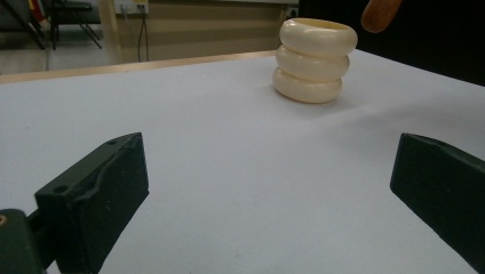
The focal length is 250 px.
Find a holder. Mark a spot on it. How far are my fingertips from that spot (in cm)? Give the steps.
Where the fingertips would meet: at (264, 141), depth: about 11.2 cm
Holder: at (313, 59), depth: about 32.0 cm
Ahead = object depth - fingertip depth = 32.0 - 11.2 = 20.8 cm
Right of the fingertips: about 8.2 cm
Down from the fingertips: about -10.2 cm
Total distance = sqrt(ahead^2 + right^2 + down^2) = sqrt(20.8^2 + 8.2^2 + (-10.2)^2) = 24.6 cm
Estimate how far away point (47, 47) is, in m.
2.65
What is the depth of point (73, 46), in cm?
274.6
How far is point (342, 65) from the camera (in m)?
0.33
